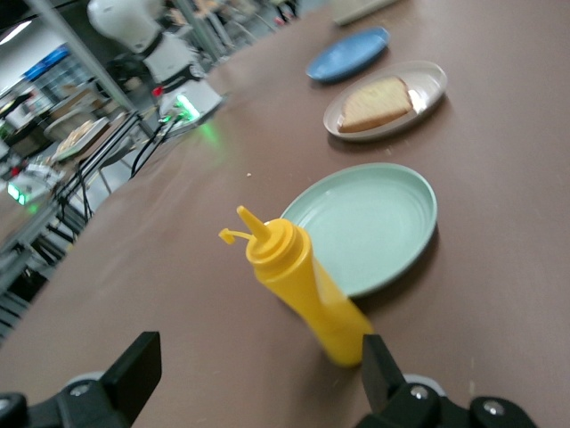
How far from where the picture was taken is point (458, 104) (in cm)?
48.6

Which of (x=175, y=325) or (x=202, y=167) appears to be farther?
(x=202, y=167)

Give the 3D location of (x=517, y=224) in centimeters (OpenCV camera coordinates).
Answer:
(21.0, 0.8, 31.3)

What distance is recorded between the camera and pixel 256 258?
8.64 inches

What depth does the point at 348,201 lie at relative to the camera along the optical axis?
1.447ft

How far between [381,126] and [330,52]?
0.46 m

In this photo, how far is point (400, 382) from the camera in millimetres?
112

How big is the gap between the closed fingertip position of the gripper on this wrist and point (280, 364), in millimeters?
184

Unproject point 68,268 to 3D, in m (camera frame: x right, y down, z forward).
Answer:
(-0.477, 0.116, 0.745)

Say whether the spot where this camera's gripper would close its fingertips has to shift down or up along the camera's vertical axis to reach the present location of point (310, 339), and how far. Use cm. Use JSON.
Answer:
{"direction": "down", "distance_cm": 6.0}

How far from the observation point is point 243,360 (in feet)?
1.16

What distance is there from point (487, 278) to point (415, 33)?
2.132 ft

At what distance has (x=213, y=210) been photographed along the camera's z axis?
2.012ft

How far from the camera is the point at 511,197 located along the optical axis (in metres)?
0.34

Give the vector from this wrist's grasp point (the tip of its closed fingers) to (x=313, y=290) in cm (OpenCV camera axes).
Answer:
(2.9, -1.0, 6.7)

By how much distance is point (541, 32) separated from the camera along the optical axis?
51.6 centimetres

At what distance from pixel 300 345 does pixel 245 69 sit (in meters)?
1.16

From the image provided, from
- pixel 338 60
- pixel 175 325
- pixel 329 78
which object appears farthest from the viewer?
pixel 338 60

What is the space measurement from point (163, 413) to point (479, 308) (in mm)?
321

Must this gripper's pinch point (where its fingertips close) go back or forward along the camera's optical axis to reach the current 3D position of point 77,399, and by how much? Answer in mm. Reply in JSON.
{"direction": "back", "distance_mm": 64}

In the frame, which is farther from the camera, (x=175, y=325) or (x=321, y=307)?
(x=175, y=325)

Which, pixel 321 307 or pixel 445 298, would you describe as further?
pixel 445 298

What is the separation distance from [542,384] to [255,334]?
9.80 inches

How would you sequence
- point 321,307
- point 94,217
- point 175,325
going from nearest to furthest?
point 321,307 → point 175,325 → point 94,217

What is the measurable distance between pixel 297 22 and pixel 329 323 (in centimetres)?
147.6

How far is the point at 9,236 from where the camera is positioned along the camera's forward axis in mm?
1321

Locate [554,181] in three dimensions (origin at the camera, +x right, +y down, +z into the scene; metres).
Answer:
(0.255, -0.032, 0.326)
